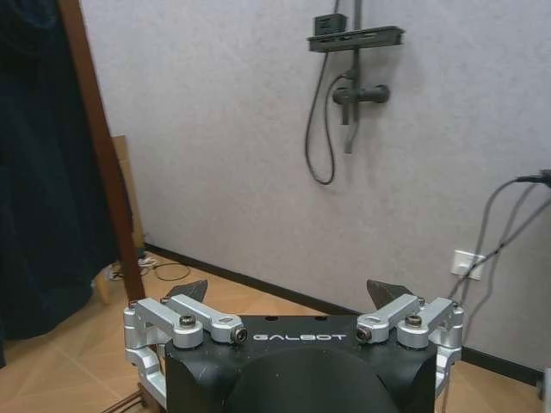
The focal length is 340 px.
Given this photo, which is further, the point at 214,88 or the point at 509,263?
the point at 214,88

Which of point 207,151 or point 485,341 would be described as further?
point 207,151

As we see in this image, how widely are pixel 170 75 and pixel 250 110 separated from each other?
1.682 feet

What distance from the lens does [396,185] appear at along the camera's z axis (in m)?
1.197

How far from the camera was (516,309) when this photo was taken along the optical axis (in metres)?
1.094

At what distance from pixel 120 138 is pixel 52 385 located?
1.297m

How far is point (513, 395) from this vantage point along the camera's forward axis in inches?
42.75

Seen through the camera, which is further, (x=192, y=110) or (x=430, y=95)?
(x=192, y=110)

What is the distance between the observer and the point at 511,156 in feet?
3.231

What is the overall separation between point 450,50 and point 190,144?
1.202 m

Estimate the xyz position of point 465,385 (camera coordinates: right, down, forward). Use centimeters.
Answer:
(64.7, 59.6, 112.6)

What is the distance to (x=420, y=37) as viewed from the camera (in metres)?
1.016

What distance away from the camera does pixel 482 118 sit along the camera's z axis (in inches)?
39.16

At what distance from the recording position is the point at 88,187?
697mm

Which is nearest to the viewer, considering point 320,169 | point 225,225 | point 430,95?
point 430,95

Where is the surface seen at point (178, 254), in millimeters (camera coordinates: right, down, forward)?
(-579, 281, 2084)

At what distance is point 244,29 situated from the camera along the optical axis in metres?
1.336

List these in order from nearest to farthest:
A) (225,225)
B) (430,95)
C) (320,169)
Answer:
(430,95) < (320,169) < (225,225)

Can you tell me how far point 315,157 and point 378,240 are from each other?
403mm

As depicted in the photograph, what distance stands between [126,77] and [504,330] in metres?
2.075

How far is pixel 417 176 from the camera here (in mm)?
1147

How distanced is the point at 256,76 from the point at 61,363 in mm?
1415

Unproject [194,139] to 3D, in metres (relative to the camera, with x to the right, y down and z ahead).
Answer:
(-0.393, -0.347, 1.692)
